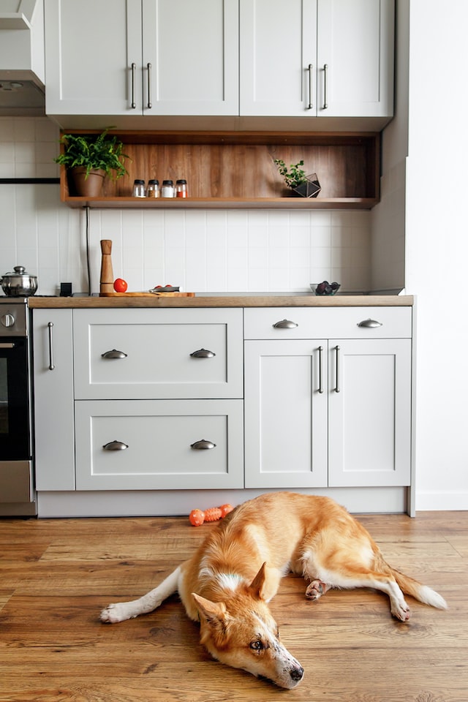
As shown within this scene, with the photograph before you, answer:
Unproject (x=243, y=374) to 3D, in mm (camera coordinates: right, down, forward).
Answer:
(42, 110, 2758)

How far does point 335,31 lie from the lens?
299cm

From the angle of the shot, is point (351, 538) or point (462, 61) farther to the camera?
point (462, 61)

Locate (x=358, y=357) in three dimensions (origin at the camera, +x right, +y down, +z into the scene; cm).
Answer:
(58, 3, 276)

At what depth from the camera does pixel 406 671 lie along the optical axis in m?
1.57

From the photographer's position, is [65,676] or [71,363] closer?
[65,676]

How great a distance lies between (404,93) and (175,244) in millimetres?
1413

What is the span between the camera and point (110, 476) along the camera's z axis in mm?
2750

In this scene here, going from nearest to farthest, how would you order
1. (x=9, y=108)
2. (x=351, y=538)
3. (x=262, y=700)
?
(x=262, y=700)
(x=351, y=538)
(x=9, y=108)

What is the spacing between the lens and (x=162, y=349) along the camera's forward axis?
2.75 m

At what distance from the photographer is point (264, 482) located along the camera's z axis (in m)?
2.77

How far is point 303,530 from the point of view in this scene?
207 cm

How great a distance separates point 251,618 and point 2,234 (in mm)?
2652

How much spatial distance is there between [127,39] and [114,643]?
270cm

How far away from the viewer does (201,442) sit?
2.76 m

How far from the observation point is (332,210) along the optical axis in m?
3.41

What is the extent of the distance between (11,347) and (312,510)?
1.51m

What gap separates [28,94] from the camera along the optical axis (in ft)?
10.0

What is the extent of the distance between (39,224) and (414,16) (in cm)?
219

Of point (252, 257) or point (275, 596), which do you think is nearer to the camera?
point (275, 596)

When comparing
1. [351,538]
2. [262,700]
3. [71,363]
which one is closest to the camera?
[262,700]

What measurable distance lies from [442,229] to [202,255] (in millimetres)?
1295

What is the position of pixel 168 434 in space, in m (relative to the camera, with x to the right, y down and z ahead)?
(-0.30, 0.39, 2.76)
